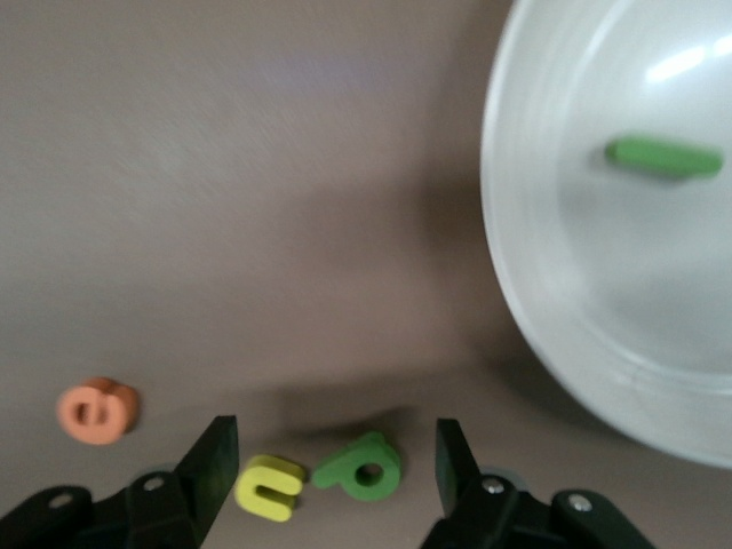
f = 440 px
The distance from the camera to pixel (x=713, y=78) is 0.136 meters.
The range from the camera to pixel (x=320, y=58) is 0.145 meters.
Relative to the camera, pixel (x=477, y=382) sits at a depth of 0.168 meters.
